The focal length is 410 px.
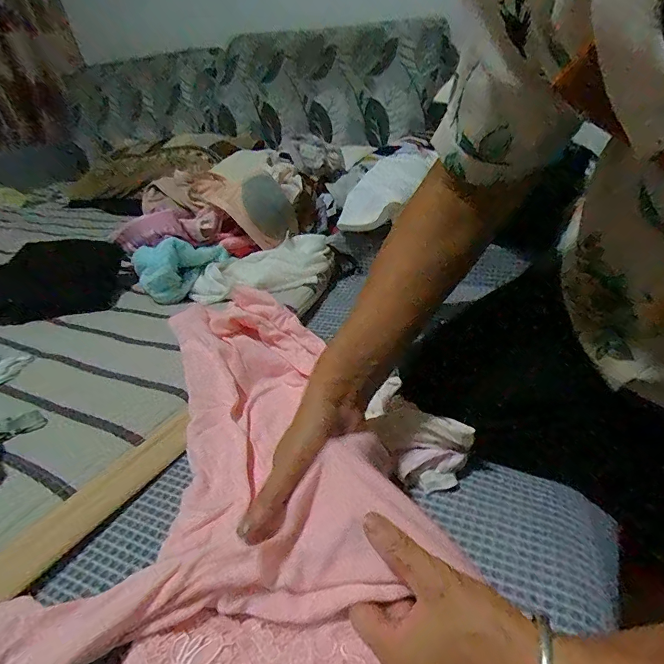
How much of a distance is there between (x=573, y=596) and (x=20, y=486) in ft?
1.593

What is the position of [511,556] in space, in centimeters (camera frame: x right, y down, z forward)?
(14.8, 18.4, 34.0)

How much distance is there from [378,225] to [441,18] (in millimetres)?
981

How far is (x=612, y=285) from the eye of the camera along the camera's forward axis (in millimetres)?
362

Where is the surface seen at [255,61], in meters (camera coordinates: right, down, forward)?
(-0.271, -0.955, 1.459)

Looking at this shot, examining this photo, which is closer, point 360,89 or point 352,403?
point 352,403

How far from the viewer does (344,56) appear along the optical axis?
4.420 feet

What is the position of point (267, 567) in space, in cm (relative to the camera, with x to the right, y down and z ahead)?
(-4.5, 16.2, 28.5)

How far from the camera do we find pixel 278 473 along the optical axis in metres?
0.311

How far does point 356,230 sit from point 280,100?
1.015m

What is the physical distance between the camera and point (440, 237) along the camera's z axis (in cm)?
34.1

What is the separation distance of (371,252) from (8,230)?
4.448ft

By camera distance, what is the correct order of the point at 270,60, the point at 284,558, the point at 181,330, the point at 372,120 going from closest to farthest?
the point at 284,558
the point at 181,330
the point at 372,120
the point at 270,60

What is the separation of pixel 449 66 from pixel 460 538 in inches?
56.45

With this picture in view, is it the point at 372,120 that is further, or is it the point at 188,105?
the point at 188,105

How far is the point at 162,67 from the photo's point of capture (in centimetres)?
161.1

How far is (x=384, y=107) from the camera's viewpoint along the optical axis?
129.6 centimetres

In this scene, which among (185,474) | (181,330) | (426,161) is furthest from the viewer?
(426,161)

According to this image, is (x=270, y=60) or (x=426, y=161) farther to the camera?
(x=270, y=60)

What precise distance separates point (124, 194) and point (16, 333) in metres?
0.860

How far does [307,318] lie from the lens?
69.9 cm

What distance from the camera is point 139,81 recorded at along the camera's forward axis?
5.046 ft

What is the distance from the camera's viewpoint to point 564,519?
37.7cm
